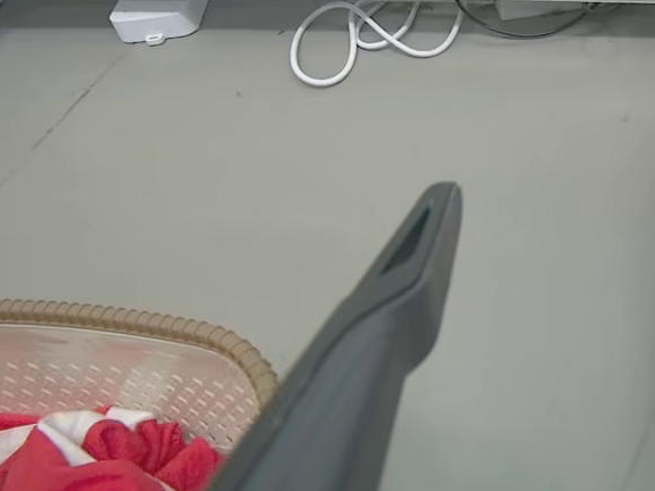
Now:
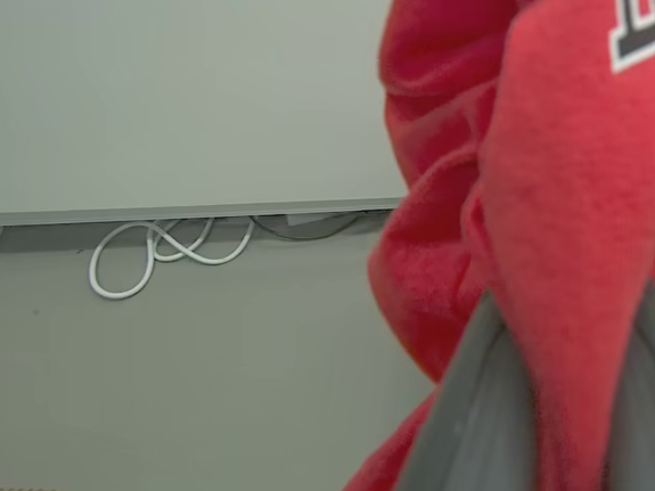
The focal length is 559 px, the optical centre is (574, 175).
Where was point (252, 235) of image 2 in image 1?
[461, 26]
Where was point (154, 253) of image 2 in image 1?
[356, 39]
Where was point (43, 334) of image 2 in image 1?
[245, 119]
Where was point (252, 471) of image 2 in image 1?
[467, 309]
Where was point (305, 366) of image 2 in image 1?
[525, 189]
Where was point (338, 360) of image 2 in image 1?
[564, 188]
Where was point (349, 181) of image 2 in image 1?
out of view
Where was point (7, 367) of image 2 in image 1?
[209, 151]
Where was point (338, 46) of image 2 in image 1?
out of view
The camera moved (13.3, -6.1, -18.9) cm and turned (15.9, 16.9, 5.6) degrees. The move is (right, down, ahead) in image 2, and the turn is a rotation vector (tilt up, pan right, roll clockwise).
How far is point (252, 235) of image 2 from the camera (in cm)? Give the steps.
Same point in image 1: (461, 26)
Lens distortion: small
Corrected for the turn = (461, 26) rotated by (-15.9, -16.9, -5.6) degrees = (271, 199)
Disparity in y = 199 − 235 = -36 px
Pixels from centre = 199 − 175 = 24 px
Depth = (focal length × move down − pixels from centre × move ahead) ÷ disparity = (559 × (-6.1) − 24 × (-18.9)) ÷ (-36) = (-3409.9 − (-453.6)) ÷ (-36) = -2956.3 ÷ (-36) = 82.1 cm
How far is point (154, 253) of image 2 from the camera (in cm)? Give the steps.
Same point in image 1: (356, 39)
Lens distortion: too large to triangulate
Estimated depth ≈ 77.1 cm
